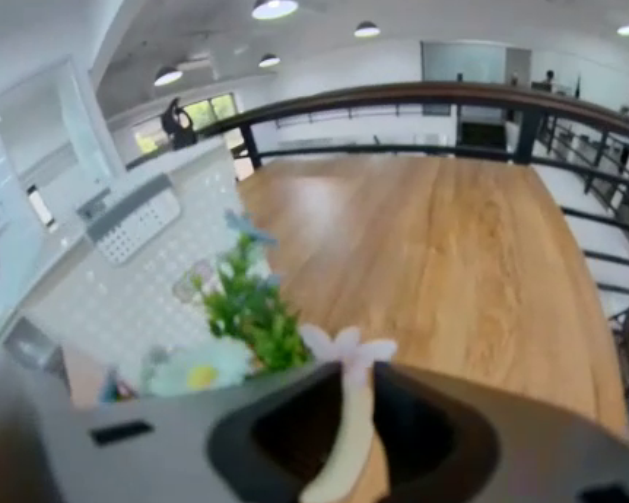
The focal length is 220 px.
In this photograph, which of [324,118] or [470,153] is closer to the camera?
[470,153]

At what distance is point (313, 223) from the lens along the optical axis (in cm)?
46.3

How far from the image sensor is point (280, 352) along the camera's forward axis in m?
0.186

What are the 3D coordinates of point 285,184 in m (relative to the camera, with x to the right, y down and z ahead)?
(-0.095, -0.211, 0.685)

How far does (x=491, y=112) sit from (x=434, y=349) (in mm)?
7216

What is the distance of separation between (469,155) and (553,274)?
0.641 m

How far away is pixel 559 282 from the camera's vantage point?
0.190 m

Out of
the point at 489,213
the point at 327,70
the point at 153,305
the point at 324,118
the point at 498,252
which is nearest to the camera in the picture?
the point at 153,305

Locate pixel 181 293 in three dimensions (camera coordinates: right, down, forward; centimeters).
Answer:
(-13.7, 4.2, 21.3)

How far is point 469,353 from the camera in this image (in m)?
0.182

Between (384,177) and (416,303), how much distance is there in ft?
1.358

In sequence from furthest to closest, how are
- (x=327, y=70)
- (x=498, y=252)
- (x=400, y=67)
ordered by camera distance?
1. (x=327, y=70)
2. (x=400, y=67)
3. (x=498, y=252)

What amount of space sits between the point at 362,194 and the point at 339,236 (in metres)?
0.167

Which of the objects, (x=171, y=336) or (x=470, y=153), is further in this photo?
(x=470, y=153)

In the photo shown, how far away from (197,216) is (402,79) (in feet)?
22.757

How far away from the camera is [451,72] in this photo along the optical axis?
4042mm

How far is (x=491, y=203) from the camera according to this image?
360 millimetres

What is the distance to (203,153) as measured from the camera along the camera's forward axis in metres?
0.196

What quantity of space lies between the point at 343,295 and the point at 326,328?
0.183 ft

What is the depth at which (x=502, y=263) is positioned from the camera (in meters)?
0.249

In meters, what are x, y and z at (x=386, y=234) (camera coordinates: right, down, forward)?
(0.127, -0.032, 0.374)

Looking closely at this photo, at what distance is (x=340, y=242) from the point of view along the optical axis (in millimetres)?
389

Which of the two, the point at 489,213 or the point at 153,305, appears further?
the point at 489,213
